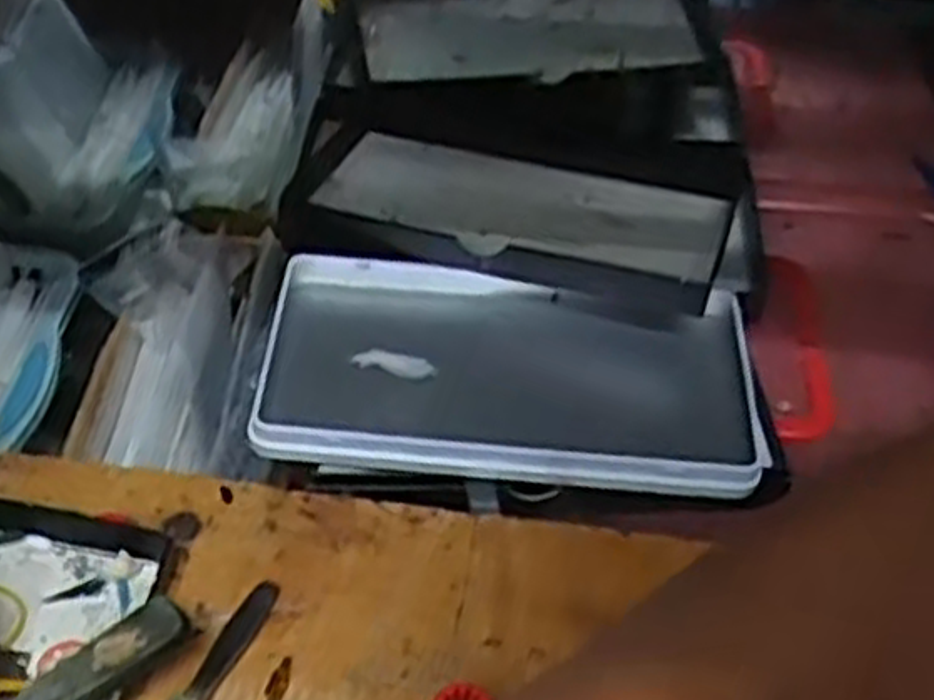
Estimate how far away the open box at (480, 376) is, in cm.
44.4
